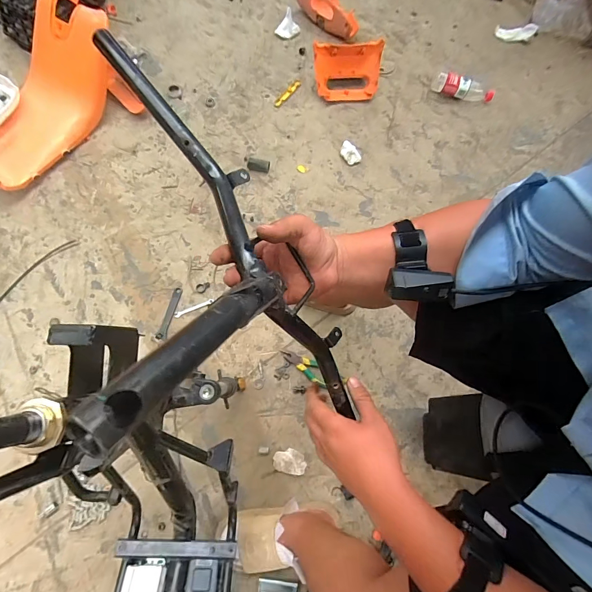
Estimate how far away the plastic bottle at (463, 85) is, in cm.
121.2
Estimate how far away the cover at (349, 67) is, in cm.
120.0
